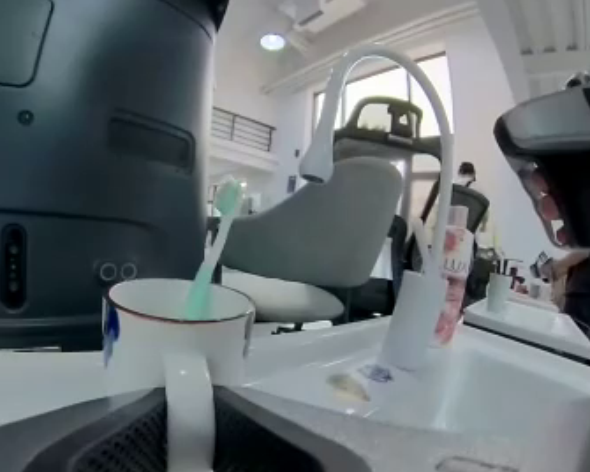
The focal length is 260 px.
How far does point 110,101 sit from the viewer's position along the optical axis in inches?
8.90

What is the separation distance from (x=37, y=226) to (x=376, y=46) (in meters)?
0.395

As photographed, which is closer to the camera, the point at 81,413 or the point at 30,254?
the point at 81,413

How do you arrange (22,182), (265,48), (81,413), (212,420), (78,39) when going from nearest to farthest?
(81,413), (212,420), (22,182), (78,39), (265,48)

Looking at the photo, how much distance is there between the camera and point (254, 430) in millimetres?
74

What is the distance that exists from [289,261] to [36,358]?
0.479 metres

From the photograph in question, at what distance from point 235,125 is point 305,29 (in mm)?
2607

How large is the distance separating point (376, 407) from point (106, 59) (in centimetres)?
45.3

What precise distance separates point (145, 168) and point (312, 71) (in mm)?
6552

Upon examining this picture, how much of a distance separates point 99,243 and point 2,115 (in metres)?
0.171

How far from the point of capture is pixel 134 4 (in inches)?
9.22

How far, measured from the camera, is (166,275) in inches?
12.10

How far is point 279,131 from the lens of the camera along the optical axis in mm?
6623

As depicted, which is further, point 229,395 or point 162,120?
point 162,120

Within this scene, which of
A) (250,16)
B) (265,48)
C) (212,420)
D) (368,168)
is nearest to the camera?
(212,420)

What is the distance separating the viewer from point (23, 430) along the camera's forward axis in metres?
0.036

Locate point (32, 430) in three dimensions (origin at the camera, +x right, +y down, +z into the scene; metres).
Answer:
(-0.067, 0.056, 0.038)

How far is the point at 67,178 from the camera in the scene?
0.197 metres

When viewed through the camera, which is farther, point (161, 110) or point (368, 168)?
point (368, 168)

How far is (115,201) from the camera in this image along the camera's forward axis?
0.242 m

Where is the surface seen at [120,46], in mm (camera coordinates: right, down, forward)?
(-180, -230, 228)

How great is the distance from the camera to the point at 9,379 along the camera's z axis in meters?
0.084

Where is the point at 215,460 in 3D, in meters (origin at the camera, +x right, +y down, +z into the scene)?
(-0.024, 0.090, 0.084)
